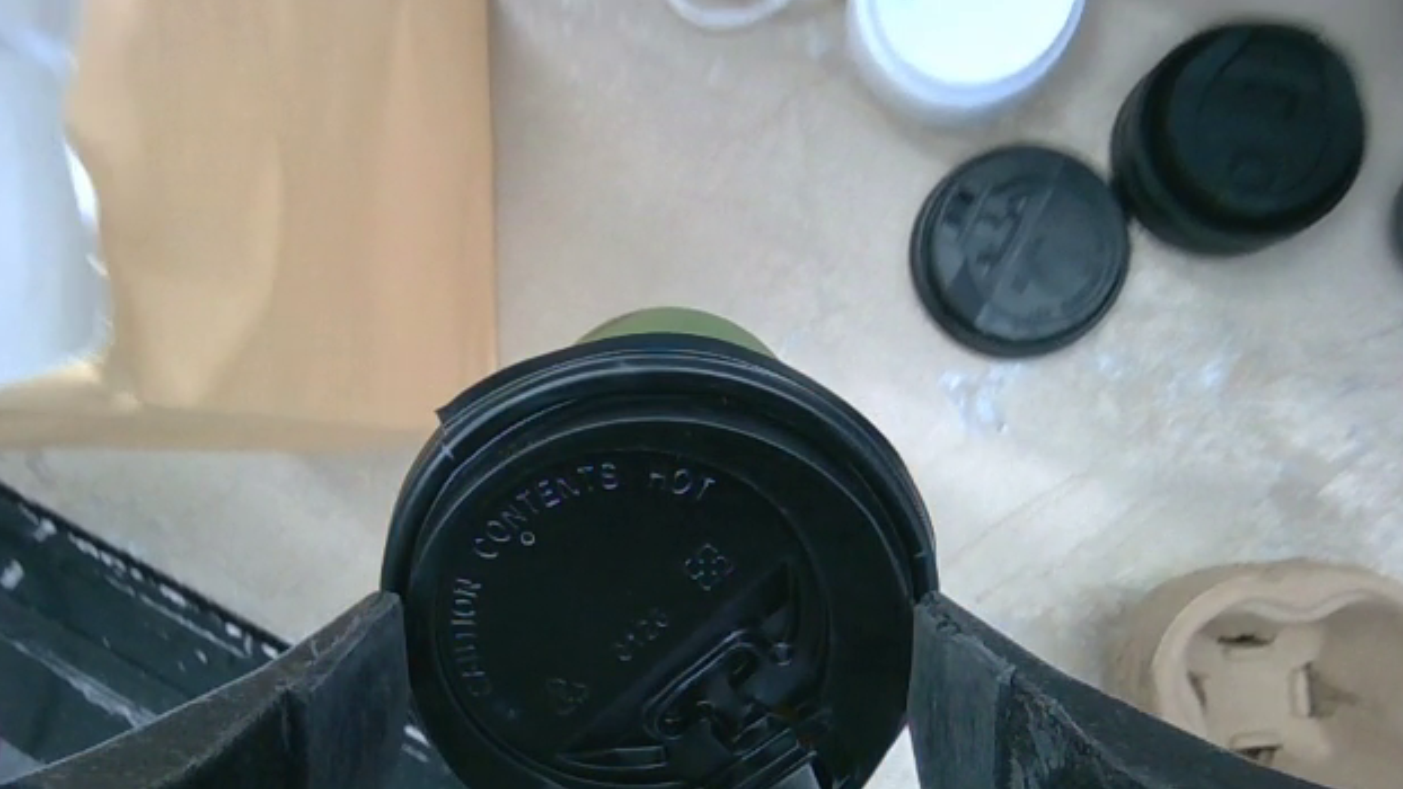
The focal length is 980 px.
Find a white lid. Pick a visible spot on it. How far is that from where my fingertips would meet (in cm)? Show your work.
Where the fingertips would meet: at (659, 612), depth ≈ 15.0 cm
White lid: at (971, 19), depth ≈ 37.5 cm
Ahead = object depth − fingertip depth = 37.5 − 15.0 = 22.5 cm
Right of the fingertips ≈ 11.8 cm
Down from the fingertips ≈ -20.5 cm
Total distance = √(ahead² + right² + down²) = √(22.5² + 11.8² + (-20.5)²) = 32.6 cm
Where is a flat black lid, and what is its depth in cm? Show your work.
Position in the image: (1020, 251)
Edges: (942, 329), (1097, 174)
Apparent size = √((1097 − 942)² + (329 − 174)²) = 219 px
Real size ≈ 8.7 cm
Depth = focal length × real size ÷ apparent size = 980 × 8.7 ÷ 219 = 38.9 cm
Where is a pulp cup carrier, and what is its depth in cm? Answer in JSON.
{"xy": [1309, 677], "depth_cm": 37.9}
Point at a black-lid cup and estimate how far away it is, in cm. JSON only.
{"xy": [662, 634], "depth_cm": 14.5}
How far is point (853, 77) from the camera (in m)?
0.42
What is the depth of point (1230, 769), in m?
0.08
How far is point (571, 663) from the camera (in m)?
0.15
